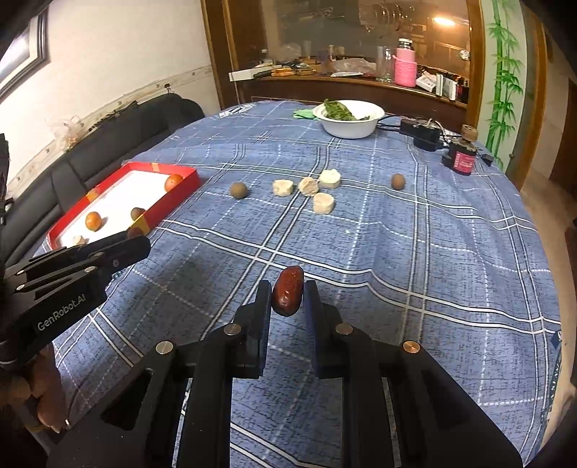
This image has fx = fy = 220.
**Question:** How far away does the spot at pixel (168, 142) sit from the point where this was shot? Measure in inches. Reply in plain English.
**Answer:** It's about 21 inches away.

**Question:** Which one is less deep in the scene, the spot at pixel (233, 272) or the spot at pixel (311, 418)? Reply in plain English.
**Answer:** The spot at pixel (311, 418) is nearer the lens.

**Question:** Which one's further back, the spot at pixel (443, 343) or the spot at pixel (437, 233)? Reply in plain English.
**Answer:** The spot at pixel (437, 233) sits farther back.

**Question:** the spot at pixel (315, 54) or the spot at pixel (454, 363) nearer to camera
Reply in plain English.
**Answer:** The spot at pixel (454, 363) is nearer.

